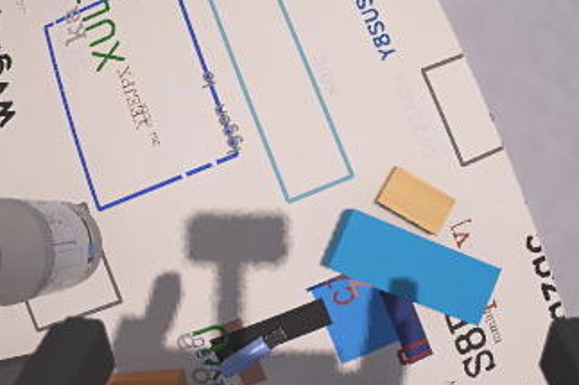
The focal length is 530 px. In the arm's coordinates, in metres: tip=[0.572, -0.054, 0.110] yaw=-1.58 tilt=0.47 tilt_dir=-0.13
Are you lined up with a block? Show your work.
Block: at (411, 267)
Spot straight below the gripper: (305, 264)
Gap right in the image ≈ 0.056 m
Gap up in the image ≈ 0.003 m
Image right, in the arm's axes = (cos(yaw), sin(yaw)) = (cos(-1.58), sin(-1.58)) = (-0.009, -1.000)
Image up, in the arm's axes = (-sin(yaw), cos(yaw)) = (1.000, -0.009)
Move = gap right * image right + gap up * image up = 0.056 * (-0.009, -1.000) + 0.003 * (1.000, -0.009) = (0.002, -0.056) m
Target = tip + move = (0.572, -0.054) + (0.002, -0.056) = (0.574, -0.110) m
Length of the move = sqrt(0.002^2 + (-0.056)^2) = 0.056 m
Lined up (within 0.02 m)? 0.056 >= 0.02, so no
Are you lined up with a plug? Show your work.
Plug: at (251, 353)
Spot straight below the gripper: (305, 264)
Gap right in the image ≈ -0.033 m
Gap up in the image ≈ -0.054 m
Image right, in the arm's axes = (cos(yaw), sin(yaw)) = (cos(-1.58), sin(-1.58)) = (-0.009, -1.000)
Image up, in the arm's axes = (-sin(yaw), cos(yaw)) = (1.000, -0.009)
Move = gap right * image right + gap up * image up = -0.033 * (-0.009, -1.000) + (-0.054) * (1.000, -0.009) = (-0.054, 0.033) m
Target = tip + move = (0.572, -0.054) + (-0.054, 0.033) = (0.518, -0.021) m
Length of the move = sqrt((-0.054)^2 + 0.033^2) = 0.063 m
Lined up (within 0.02 m)? 0.063 >= 0.02, so no
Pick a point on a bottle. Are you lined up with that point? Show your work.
Bottle: at (18, 249)
Spot straight below the gripper: (305, 264)
Gap right in the image ≈ -0.138 m
Gap up in the image ≈ 0.011 m
Image right, in the arm's axes = (cos(yaw), sin(yaw)) = (cos(-1.58), sin(-1.58)) = (-0.009, -1.000)
Image up, in the arm's axes = (-sin(yaw), cos(yaw)) = (1.000, -0.009)
Move = gap right * image right + gap up * image up = -0.138 * (-0.009, -1.000) + 0.011 * (1.000, -0.009) = (0.012, 0.138) m
Target = tip + move = (0.572, -0.054) + (0.012, 0.138) = (0.584, 0.084) m
Length of the move = sqrt(0.012^2 + 0.138^2) = 0.139 m
Lined up (within 0.02 m)? 0.139 >= 0.02, so no
